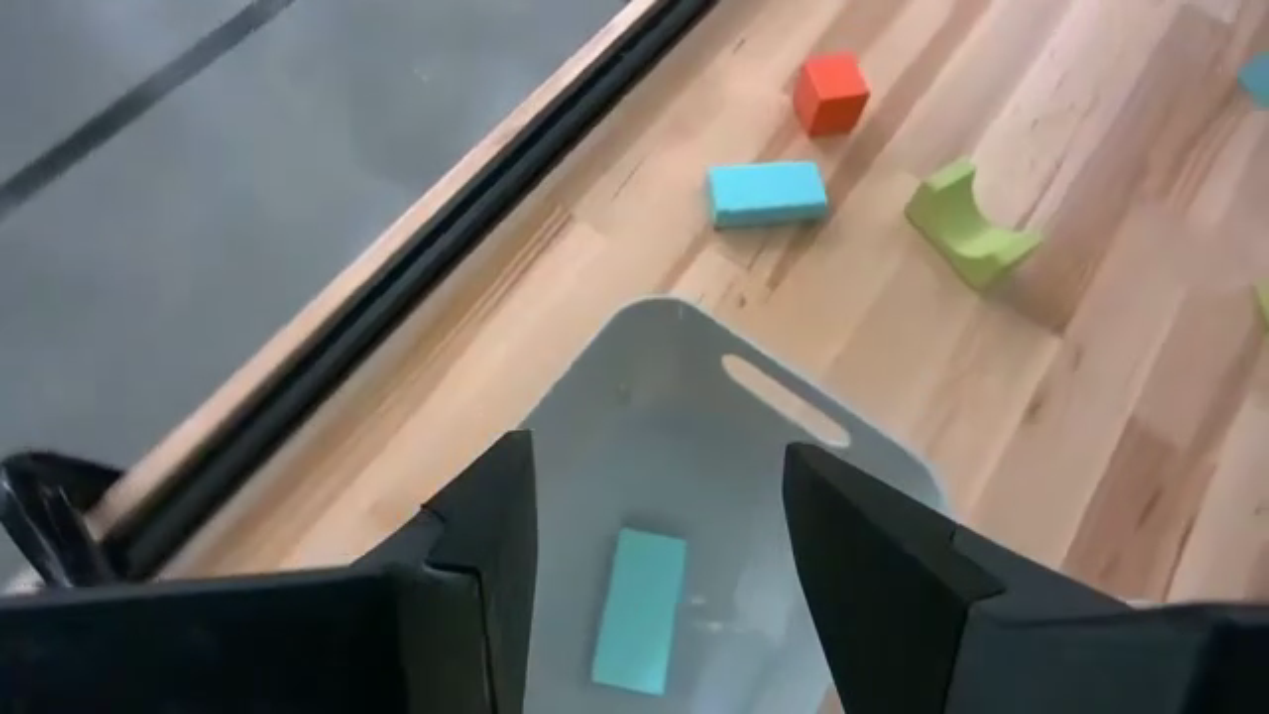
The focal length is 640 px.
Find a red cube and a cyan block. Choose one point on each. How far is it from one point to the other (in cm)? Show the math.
Red cube: pixel (829, 96), depth ≈ 35.0 cm
Cyan block: pixel (764, 195), depth ≈ 34.0 cm
Gap across the image ≈ 6.9 cm
Depth gap = 35.0 − 34.0 = 1.0 cm
Straight-line distance = √(gap across the image² + depth gap²) = √(6.9² + 1.0²) = 7.0 cm
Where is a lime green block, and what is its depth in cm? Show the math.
Location: (980, 246)
Edge pixels: (930, 178), (1010, 267)
Size in pixels = √((1010 − 930)² + (267 − 178)²) = 120 px
Physical size ≈ 6.0 cm
Depth = focal length × physical size ÷ size in pixels = 640 × 6.0 ÷ 120 = 32.0 cm
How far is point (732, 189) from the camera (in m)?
0.341
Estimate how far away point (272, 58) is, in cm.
150.8
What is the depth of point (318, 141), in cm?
141.8
